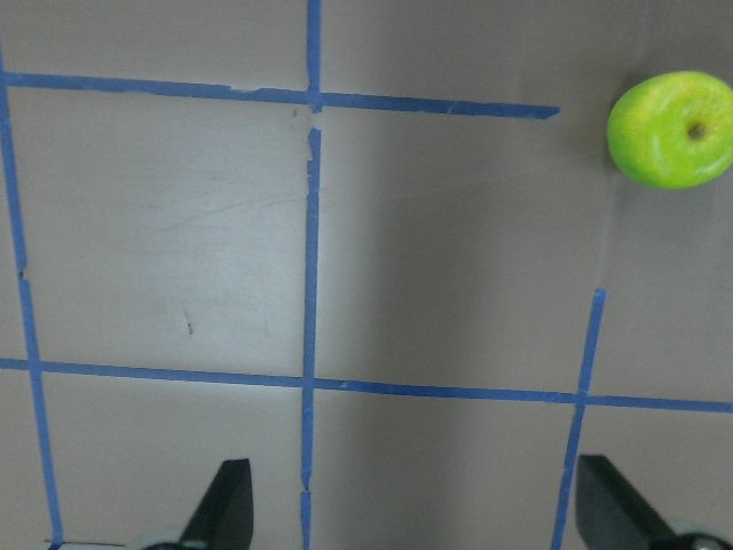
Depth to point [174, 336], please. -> 460mm.
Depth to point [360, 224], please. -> 431mm.
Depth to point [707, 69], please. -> 396mm.
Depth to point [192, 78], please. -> 401mm.
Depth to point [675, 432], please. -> 479mm.
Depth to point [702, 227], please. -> 429mm.
